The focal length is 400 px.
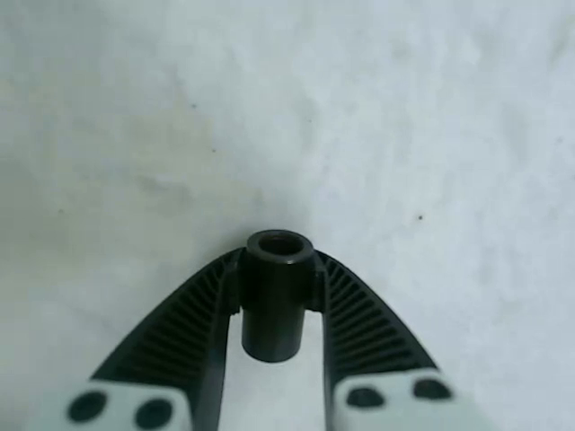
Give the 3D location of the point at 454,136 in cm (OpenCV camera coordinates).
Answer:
(5.1, -2.5, 13.0)

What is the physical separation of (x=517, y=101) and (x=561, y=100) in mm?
15

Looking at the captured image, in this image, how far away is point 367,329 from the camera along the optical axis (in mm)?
95

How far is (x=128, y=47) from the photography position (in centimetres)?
11.6

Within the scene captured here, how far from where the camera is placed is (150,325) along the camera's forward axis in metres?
0.096

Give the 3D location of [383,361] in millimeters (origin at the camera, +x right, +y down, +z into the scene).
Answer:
(19, 31, 86)

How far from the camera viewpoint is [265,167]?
0.128 m

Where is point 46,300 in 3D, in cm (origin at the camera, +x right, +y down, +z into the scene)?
(-8.2, 2.8, 13.4)

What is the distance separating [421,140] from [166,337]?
9.4 centimetres

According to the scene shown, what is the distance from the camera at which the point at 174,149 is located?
0.124m

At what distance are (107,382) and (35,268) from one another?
7.2 cm

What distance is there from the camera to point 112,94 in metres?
0.119

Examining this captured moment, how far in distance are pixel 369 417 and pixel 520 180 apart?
10.1 centimetres

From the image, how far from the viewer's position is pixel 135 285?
135 millimetres

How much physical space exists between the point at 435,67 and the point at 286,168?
5.5 cm

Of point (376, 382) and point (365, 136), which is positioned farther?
point (365, 136)

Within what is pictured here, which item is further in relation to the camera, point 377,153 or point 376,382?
point 377,153

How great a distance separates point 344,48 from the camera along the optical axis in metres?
0.121

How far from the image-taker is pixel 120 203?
0.418 feet

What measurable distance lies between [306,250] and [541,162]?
8.4 centimetres
